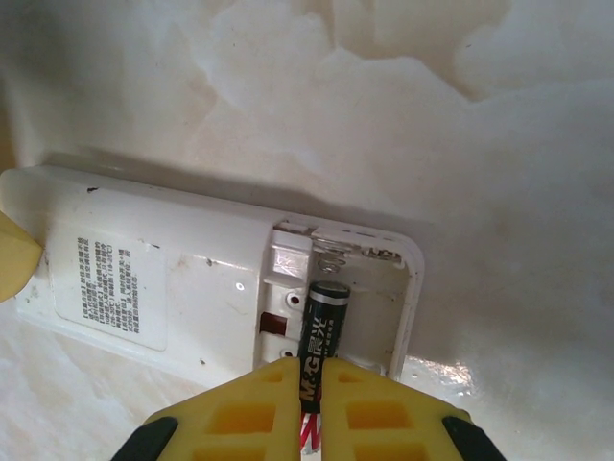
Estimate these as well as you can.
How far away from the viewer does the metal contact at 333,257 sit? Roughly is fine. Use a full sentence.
In this image, the depth of the metal contact at 333,257 is roughly 9 cm.
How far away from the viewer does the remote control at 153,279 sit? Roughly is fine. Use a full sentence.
In this image, the depth of the remote control at 153,279 is roughly 10 cm.
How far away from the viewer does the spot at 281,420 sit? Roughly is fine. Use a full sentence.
In this image, the depth of the spot at 281,420 is roughly 6 cm.
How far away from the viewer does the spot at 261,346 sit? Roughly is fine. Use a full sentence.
In this image, the depth of the spot at 261,346 is roughly 10 cm.
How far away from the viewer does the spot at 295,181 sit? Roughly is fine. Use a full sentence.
In this image, the depth of the spot at 295,181 is roughly 10 cm.
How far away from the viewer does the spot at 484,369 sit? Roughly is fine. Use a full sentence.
In this image, the depth of the spot at 484,369 is roughly 10 cm.
